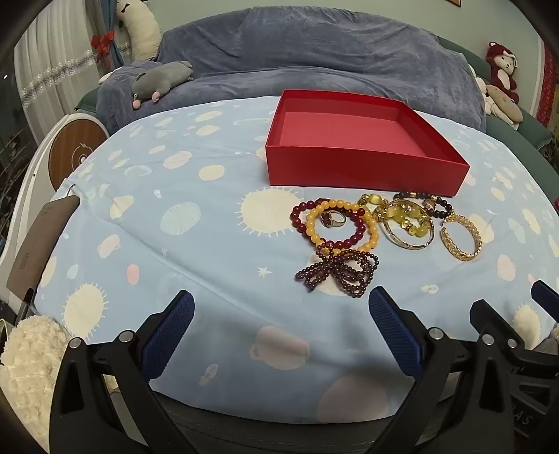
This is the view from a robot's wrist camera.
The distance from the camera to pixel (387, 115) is 35.3cm.
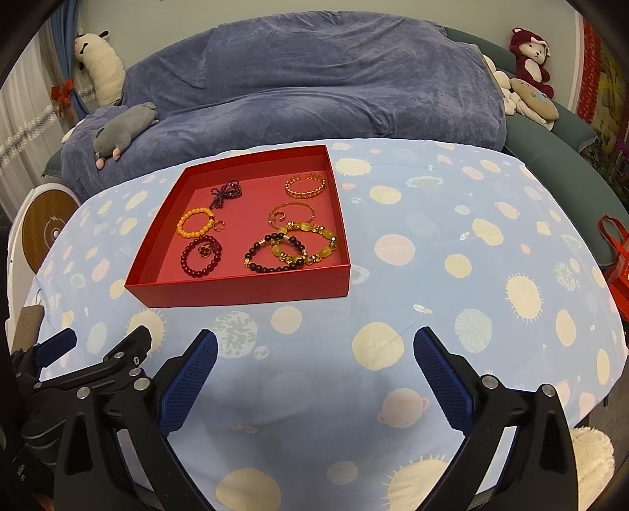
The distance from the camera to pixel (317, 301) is 23.7cm.
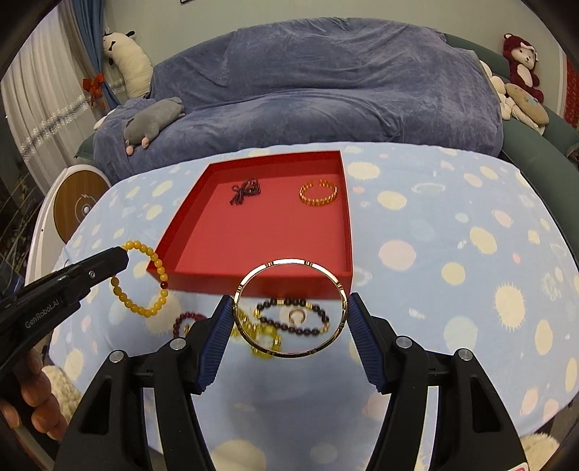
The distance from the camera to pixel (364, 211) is 31.0cm.
